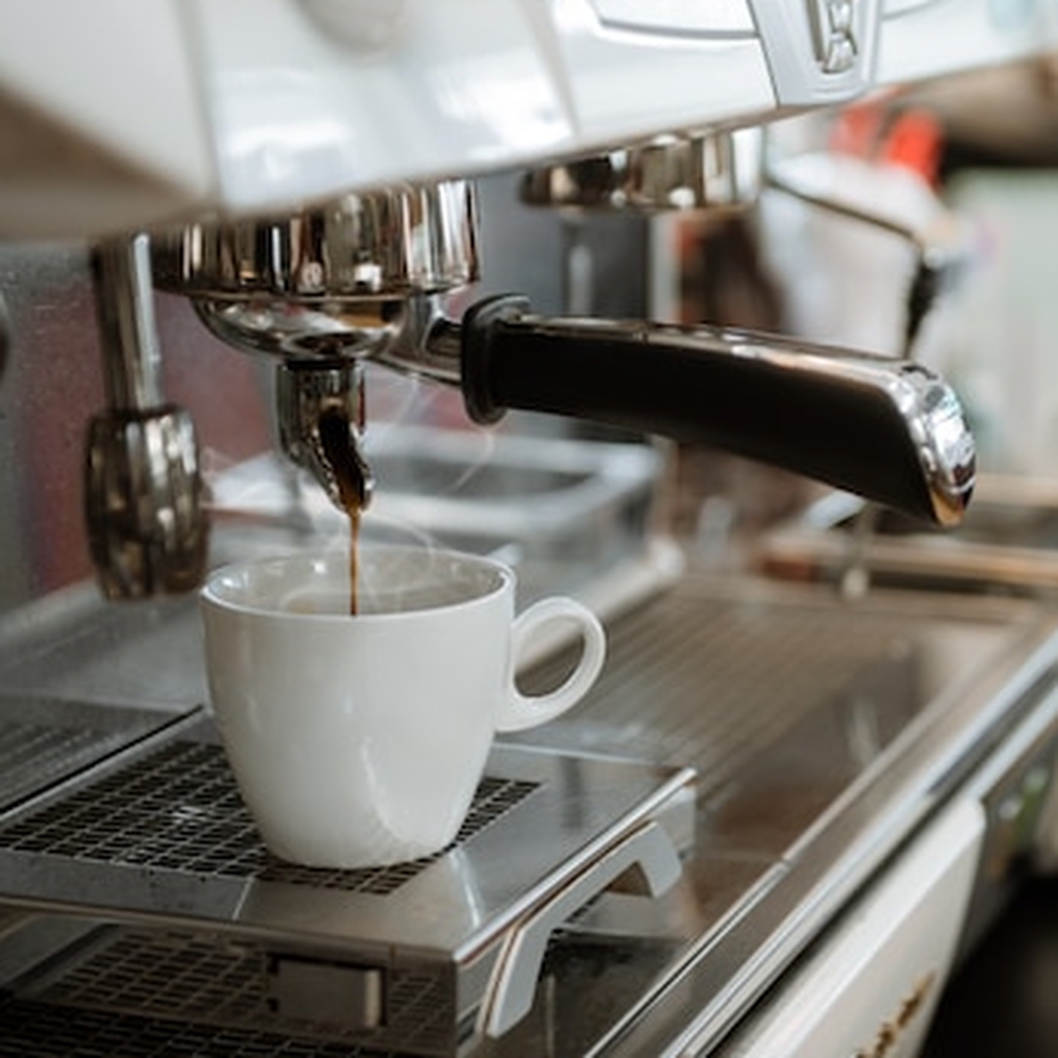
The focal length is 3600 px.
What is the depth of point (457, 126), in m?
0.682
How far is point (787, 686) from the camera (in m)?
1.024
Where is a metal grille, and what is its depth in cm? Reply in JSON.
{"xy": [200, 824], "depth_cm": 81.4}
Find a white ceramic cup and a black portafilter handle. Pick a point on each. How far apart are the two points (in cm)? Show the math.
White ceramic cup: at (374, 692), depth: about 78.2 cm
Black portafilter handle: at (735, 402), depth: about 77.5 cm
Offset in the image plane: about 10.1 cm
Depth offset = 78.2 - 77.5 = 0.7 cm
Distance = sqrt(offset in the image plane^2 + depth offset^2) = sqrt(10.1^2 + 0.7^2) = 10.1 cm
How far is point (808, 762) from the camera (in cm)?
95.5
